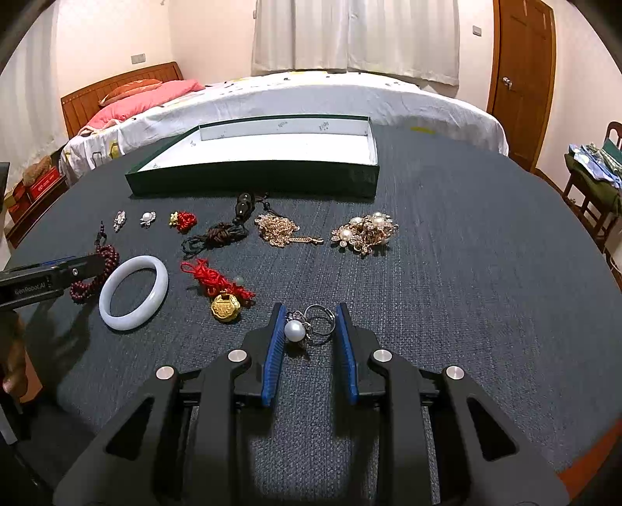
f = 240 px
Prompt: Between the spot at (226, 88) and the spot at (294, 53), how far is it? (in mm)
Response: 975 millimeters

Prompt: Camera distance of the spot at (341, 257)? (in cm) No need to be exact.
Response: 17 centimeters

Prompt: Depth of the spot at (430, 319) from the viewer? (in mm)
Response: 129 millimeters

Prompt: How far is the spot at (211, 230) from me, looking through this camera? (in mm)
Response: 184 millimeters

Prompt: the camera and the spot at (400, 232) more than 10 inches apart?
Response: no

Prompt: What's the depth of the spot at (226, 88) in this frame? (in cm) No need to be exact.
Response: 89 centimeters

